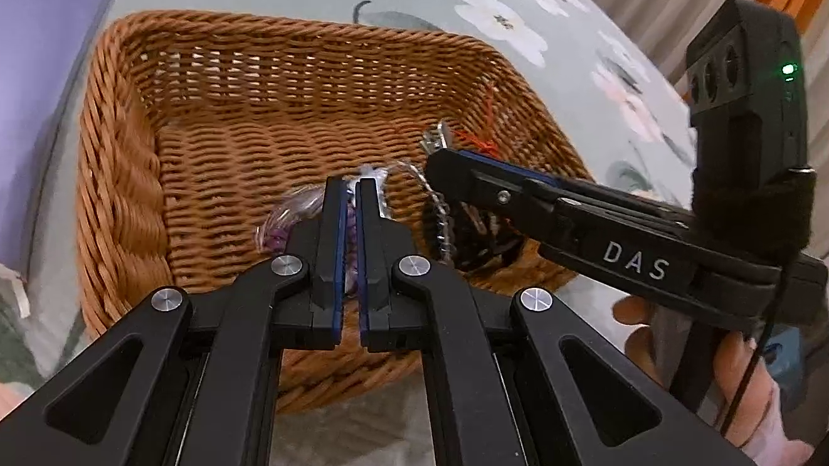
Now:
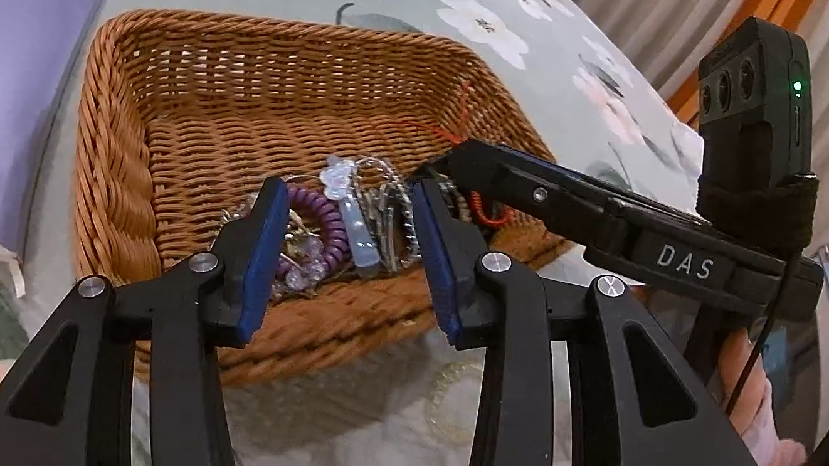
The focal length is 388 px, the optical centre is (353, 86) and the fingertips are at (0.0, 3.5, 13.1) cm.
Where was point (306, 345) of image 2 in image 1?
[333, 373]
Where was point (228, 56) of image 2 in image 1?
[242, 59]
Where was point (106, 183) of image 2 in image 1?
[111, 200]
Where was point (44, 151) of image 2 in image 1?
[48, 162]
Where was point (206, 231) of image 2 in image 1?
[221, 247]
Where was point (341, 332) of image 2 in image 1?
[370, 358]
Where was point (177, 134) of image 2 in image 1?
[189, 142]
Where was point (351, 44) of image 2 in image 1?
[371, 44]
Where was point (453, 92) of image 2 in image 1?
[477, 92]
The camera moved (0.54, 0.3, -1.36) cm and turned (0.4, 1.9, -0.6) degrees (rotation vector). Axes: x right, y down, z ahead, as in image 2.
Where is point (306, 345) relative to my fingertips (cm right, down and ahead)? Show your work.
Same point in image 1: (333, 373)
Lens distortion: too large to triangulate
Depth by eye ≈ 11.2 cm
Right of the camera ≈ -1.6 cm
Down from the camera ≈ 9.0 cm
From the fingertips = (right, down, depth) - fingertips = (-1.6, 9.0, 11.2) - (0.0, 3.5, 13.1) = (-1.6, 5.5, -1.9) cm
Between the fingers? no
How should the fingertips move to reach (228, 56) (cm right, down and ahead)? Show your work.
Same point in image 1: (242, 59)
Lens distortion: small
Without the rotation = (242, 59) rotated by (-0.4, -1.9, 0.6) degrees = (228, 60)
Parallax in y = 60 - 56 = 4 px, too small to triangulate
Depth by eye ≈ 22.7 cm
Right of the camera ≈ -7.6 cm
Down from the camera ≈ -1.8 cm
From the fingertips = (right, down, depth) - fingertips = (-7.6, -1.8, 22.7) - (0.0, 3.5, 13.1) = (-7.6, -5.3, 9.6) cm
Between the fingers? no
